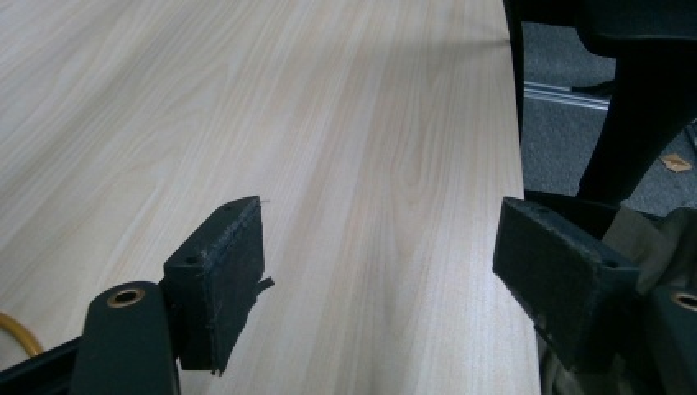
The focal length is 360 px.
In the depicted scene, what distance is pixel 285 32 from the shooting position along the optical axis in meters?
0.328

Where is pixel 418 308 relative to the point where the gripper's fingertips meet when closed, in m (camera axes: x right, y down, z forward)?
(0.026, 0.050, 0.071)

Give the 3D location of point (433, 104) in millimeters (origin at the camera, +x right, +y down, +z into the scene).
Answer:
(65, -72, 275)

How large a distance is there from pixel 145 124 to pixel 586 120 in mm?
1414

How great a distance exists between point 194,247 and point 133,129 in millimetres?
224

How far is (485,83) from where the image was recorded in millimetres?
292

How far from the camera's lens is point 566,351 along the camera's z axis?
7.4 cm

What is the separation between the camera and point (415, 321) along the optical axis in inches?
7.11

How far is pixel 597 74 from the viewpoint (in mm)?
1412

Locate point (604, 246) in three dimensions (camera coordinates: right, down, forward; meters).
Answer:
(0.053, 0.010, 0.073)

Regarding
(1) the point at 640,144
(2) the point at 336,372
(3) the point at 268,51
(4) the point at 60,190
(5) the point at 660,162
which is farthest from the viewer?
(5) the point at 660,162

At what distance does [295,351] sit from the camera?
0.171m

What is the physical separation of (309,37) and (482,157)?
0.191m

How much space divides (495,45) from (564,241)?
30.2 cm

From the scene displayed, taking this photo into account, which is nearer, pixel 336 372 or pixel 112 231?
pixel 336 372

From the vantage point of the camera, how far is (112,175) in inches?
9.04

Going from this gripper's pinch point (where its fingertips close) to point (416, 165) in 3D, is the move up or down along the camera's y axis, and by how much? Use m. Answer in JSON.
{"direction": "up", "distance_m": 0.029}

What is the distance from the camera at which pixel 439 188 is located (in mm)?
229

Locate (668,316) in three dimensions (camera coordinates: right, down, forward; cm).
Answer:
(5.5, 2.0, 6.1)

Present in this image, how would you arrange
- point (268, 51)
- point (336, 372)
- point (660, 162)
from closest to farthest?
point (336, 372) < point (268, 51) < point (660, 162)

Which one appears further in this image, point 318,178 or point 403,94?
point 403,94

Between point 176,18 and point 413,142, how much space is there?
0.858 ft

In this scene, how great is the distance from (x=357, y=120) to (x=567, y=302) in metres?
0.209

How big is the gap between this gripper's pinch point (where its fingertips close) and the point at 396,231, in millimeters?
100

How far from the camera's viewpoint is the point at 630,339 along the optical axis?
0.225ft

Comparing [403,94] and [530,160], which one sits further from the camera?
[530,160]

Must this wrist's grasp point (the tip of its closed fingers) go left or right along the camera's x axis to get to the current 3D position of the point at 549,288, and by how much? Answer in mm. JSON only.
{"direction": "right", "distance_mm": 35}
